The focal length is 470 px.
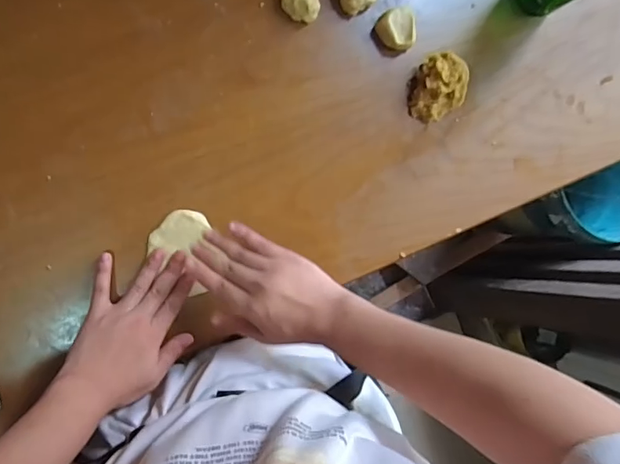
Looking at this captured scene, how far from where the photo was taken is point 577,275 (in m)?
1.121

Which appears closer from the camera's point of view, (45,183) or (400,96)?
(45,183)

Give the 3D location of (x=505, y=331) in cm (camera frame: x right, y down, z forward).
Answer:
(52.1, 27.2, 135.6)

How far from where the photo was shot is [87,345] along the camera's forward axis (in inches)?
16.98

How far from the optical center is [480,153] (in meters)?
0.615

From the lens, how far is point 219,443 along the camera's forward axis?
316mm

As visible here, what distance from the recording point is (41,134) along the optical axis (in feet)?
1.516

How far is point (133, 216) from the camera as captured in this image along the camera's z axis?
0.504 meters

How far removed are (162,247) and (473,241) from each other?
1.108 m

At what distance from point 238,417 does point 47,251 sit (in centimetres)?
28.6

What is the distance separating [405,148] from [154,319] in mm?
358

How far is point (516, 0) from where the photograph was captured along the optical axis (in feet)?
2.055

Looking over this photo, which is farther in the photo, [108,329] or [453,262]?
[453,262]

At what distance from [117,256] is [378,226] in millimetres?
310

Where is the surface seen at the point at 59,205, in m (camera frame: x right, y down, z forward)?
(-0.271, -0.028, 0.473)

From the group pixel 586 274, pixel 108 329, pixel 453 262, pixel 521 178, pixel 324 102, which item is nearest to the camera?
pixel 108 329

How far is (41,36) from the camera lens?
0.463 meters

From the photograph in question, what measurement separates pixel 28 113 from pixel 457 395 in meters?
0.484

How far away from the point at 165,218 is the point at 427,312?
1.084 meters

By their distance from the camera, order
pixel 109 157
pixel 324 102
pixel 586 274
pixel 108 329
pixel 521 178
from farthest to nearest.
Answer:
pixel 586 274, pixel 521 178, pixel 324 102, pixel 109 157, pixel 108 329

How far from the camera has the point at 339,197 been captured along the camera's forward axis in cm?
57.1

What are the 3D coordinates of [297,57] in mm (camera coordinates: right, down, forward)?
(-17, -205, 550)
